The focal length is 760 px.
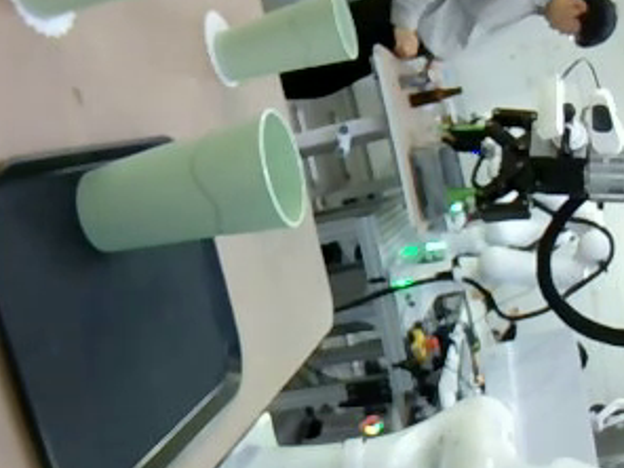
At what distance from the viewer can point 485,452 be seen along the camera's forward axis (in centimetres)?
91.7

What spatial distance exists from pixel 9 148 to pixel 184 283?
254 millimetres

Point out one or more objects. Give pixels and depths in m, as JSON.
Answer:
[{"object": "cups", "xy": [197, 182], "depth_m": 0.528}]

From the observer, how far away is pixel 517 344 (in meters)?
2.582

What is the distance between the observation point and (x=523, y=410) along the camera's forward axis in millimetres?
2433

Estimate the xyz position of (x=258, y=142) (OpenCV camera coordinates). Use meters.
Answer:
(-0.036, -0.062, 0.512)

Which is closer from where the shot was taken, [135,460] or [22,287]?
[22,287]

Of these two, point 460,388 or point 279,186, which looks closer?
point 279,186

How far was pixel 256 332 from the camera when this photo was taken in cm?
86.1

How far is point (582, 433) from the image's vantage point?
230.9cm

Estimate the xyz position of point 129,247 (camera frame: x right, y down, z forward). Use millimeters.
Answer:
(-141, 9, 584)

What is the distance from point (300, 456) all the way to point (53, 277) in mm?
606

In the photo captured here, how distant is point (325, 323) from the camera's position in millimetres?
1131

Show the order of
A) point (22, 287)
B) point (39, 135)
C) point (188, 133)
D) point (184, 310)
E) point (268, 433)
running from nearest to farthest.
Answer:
point (22, 287), point (39, 135), point (184, 310), point (188, 133), point (268, 433)

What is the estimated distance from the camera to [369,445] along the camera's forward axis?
1.023m

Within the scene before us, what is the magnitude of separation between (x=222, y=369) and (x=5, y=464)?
1.103ft

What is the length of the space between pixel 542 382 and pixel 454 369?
32.4cm

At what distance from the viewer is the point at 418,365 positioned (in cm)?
246.4
